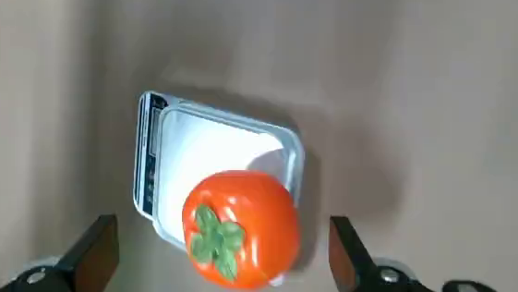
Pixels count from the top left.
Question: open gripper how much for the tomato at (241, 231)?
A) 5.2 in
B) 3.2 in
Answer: B)

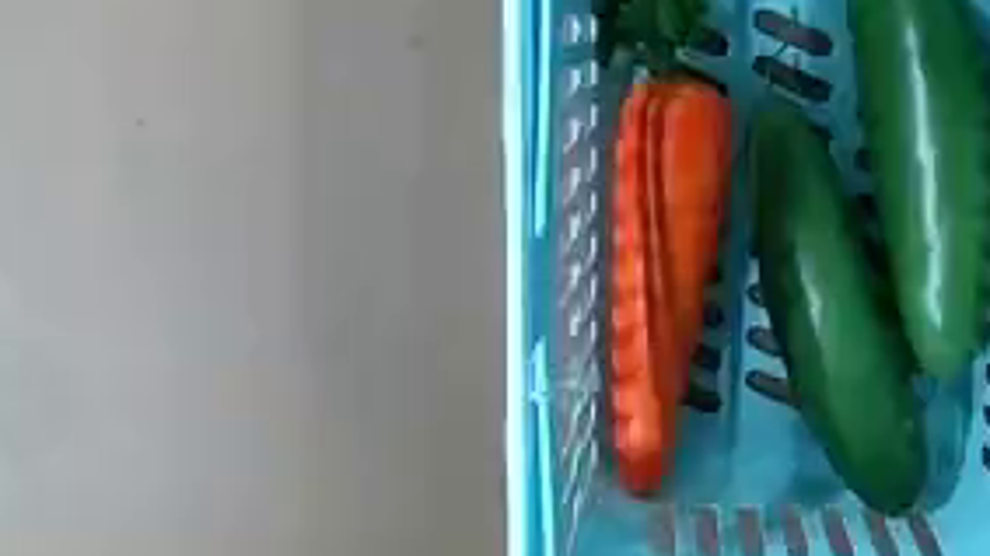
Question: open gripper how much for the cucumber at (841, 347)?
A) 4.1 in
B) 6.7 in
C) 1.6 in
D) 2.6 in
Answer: C)

